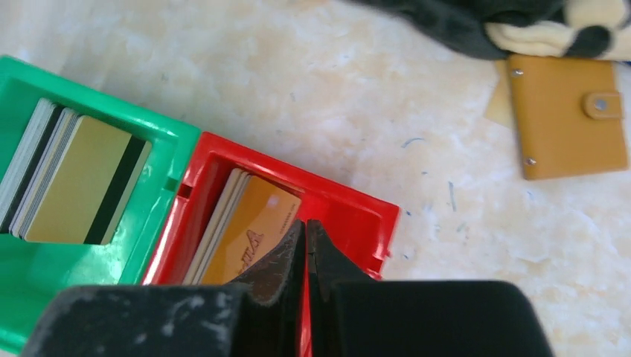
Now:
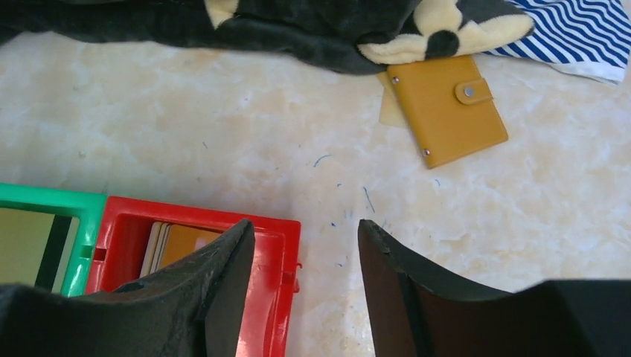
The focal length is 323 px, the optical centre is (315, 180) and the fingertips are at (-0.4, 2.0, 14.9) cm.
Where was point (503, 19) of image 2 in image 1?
out of view
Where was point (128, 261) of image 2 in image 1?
[202, 202]
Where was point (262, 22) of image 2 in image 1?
out of view
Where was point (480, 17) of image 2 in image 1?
out of view
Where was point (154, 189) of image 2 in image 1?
[231, 132]
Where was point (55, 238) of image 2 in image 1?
[127, 160]
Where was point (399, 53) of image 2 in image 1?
[535, 42]
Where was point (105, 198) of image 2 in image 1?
[199, 132]
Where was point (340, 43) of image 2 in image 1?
[469, 16]
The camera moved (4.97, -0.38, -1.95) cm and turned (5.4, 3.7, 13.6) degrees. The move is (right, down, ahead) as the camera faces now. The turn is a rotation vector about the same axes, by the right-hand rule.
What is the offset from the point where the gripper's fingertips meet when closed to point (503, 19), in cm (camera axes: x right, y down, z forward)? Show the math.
Same point in image 1: out of view, so can't triangulate
Depth by eye ~ 27.7 cm
Right of the camera ~ 16.3 cm
Down from the camera ~ -14.0 cm
Offset = (right, down, depth) - fingertips = (16.3, -14.0, 27.7) - (-0.4, 2.0, 14.9) = (16.7, -16.0, 12.8) cm
Between the fingers? no
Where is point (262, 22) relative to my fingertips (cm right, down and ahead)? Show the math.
Same point in image 1: out of view, so can't triangulate
Depth by eye ~ 27.3 cm
Right of the camera ~ -4.6 cm
Down from the camera ~ -13.5 cm
Offset = (right, down, depth) - fingertips = (-4.6, -13.5, 27.3) - (-0.4, 2.0, 14.9) = (-4.2, -15.5, 12.4) cm
Between the fingers? no
